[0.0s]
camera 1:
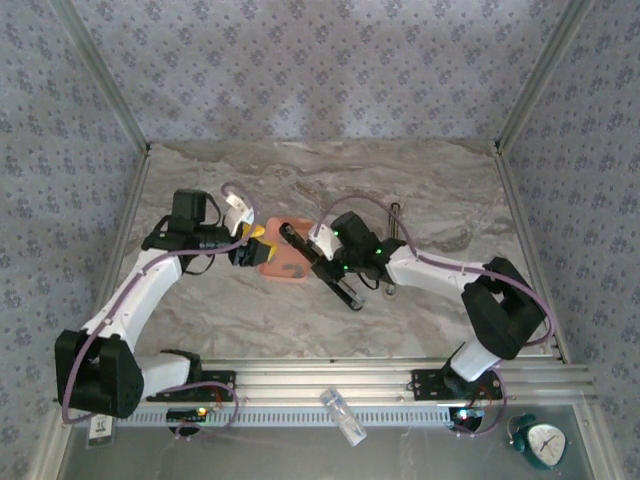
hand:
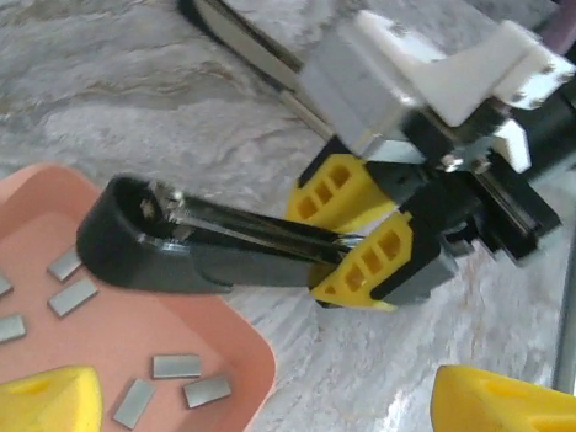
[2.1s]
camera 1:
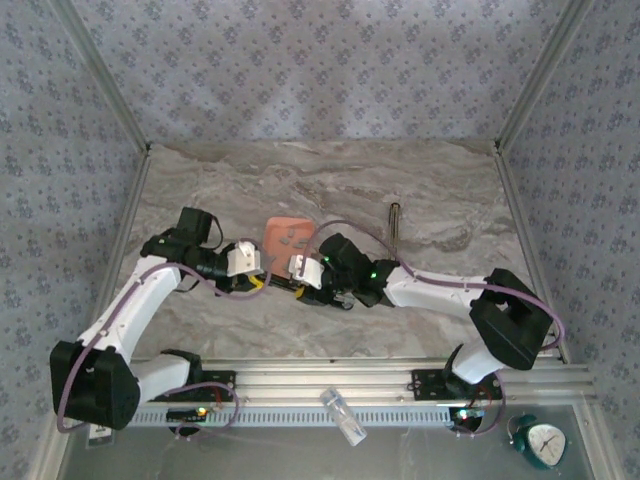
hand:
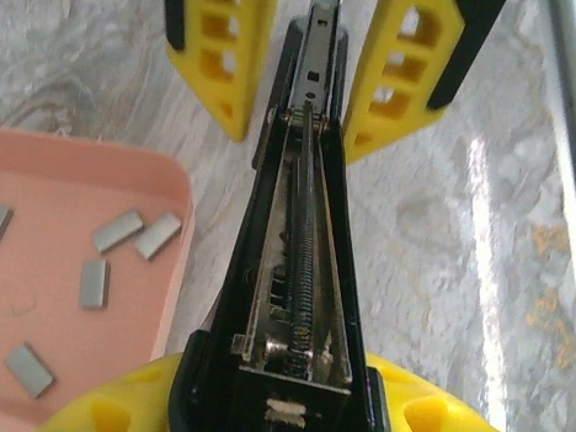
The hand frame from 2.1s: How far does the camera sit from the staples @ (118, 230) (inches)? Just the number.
9.8

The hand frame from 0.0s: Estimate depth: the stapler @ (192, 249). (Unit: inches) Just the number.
5.6

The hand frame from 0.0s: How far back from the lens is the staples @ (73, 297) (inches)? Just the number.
10.6

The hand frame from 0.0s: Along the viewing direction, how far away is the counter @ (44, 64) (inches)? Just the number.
14.0

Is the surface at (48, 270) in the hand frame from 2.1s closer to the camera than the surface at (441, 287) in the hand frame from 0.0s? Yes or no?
yes

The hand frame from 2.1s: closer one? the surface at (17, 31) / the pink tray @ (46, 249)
pink tray @ (46, 249)

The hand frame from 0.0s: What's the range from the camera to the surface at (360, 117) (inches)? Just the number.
5.8

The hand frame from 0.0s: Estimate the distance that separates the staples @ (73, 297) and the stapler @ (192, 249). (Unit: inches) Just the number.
6.4

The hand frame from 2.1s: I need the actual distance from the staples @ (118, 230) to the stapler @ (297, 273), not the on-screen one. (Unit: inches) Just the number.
7.6

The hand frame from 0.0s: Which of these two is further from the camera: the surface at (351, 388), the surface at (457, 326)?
surface at (457, 326)

